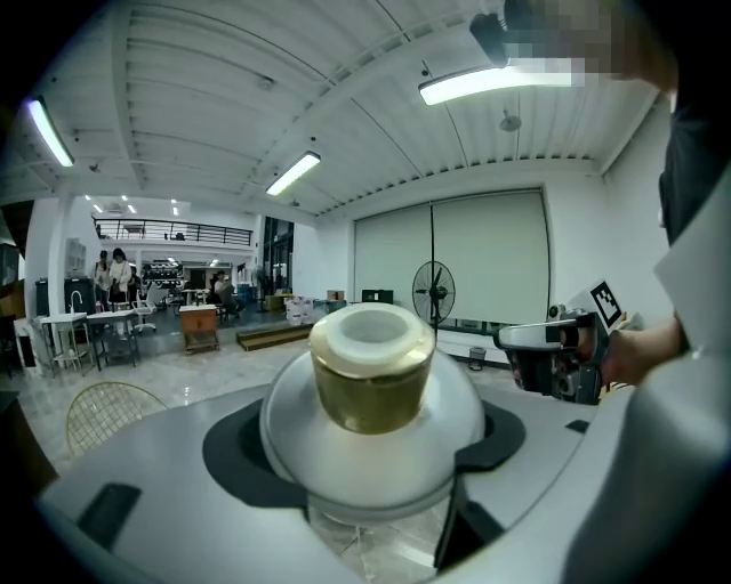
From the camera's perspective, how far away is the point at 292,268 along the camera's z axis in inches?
207.37

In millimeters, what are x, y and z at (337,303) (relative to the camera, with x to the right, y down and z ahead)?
(-646, 206, 3575)

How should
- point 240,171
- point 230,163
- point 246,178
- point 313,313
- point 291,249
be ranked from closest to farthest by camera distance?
point 230,163, point 240,171, point 246,178, point 313,313, point 291,249

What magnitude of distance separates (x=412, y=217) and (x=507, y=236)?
1.657 m

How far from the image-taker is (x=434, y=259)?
282.8 centimetres

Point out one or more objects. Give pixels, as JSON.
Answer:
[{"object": "gold cap", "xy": [371, 376]}]

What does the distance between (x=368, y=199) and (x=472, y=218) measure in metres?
2.023

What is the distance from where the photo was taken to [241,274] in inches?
227.87

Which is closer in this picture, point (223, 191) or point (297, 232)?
point (223, 191)

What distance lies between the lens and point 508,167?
174.3cm

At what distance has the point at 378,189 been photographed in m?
3.045

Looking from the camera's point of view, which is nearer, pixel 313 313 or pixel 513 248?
pixel 513 248

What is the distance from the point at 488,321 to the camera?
2.334 meters

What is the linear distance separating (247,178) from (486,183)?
3.846 m

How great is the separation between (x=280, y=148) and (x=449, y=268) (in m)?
3.076

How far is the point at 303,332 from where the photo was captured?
3680mm

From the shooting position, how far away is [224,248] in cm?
529.1

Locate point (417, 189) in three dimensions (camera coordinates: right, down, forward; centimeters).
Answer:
(84.7, -181.0, 266.8)
